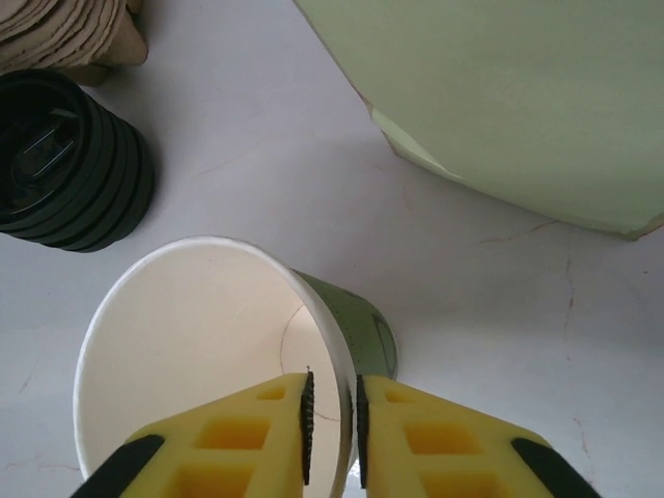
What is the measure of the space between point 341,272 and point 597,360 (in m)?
0.117

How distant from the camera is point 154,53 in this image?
27.8 cm

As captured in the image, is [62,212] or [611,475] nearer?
[611,475]

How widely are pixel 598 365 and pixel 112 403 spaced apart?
179 millimetres

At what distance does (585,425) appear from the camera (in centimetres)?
16.2

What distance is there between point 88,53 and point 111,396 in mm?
210

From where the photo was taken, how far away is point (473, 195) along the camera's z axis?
18.9 cm

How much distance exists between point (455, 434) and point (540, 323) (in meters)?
0.122

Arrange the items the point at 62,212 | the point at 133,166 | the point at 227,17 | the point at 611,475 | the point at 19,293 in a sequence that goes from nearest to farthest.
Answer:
the point at 611,475 < the point at 62,212 < the point at 133,166 < the point at 227,17 < the point at 19,293

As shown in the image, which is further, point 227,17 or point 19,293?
point 19,293

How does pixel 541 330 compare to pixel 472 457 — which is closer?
pixel 472 457

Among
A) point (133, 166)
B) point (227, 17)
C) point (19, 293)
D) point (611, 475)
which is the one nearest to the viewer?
point (611, 475)

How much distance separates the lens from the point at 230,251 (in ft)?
0.360

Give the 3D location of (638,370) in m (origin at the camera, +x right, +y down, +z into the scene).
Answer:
(0.121, 0.048, 0.158)

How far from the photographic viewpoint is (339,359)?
0.289ft

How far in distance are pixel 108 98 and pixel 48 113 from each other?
0.062m

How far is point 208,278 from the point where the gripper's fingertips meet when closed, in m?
0.059

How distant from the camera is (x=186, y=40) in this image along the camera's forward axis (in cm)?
26.8

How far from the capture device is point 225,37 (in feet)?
0.840

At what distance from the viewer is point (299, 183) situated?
0.736ft

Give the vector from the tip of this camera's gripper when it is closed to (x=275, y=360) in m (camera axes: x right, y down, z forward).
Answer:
(-0.029, 0.022, 0.111)

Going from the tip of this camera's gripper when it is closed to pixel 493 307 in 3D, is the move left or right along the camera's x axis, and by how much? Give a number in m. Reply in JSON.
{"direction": "right", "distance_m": 0.071}

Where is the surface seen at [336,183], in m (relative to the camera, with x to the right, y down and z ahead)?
(0.004, -0.035, 0.216)

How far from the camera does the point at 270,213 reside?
229 mm

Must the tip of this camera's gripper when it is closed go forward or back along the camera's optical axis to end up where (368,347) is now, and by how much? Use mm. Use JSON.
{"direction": "forward", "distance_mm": 38}

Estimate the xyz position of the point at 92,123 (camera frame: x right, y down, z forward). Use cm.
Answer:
(-12.2, -6.4, 20.8)

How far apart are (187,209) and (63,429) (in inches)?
6.72
